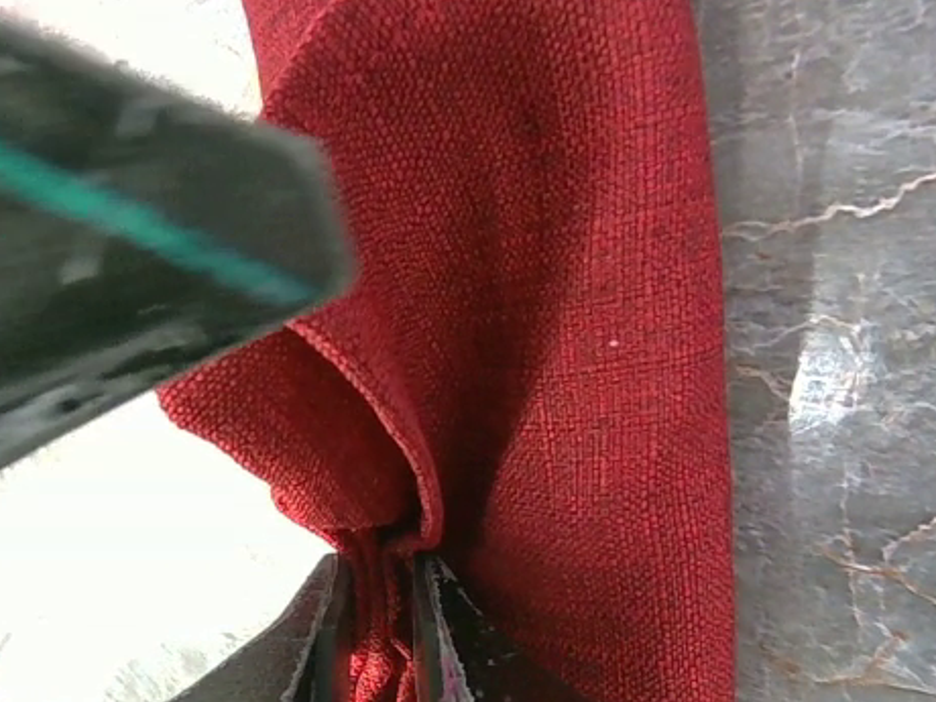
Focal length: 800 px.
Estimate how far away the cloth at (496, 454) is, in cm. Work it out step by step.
Real size ≈ 6.8 cm
Endpoints: (245, 465), (725, 444)
Apparent size = √((725 − 245)² + (465 − 444)²) = 480 px
Distance = focal length × real size / apparent size = 800 × 6.8 / 480 = 11.3 cm
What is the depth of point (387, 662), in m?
0.141
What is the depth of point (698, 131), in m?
0.104
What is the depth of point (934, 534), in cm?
10.0
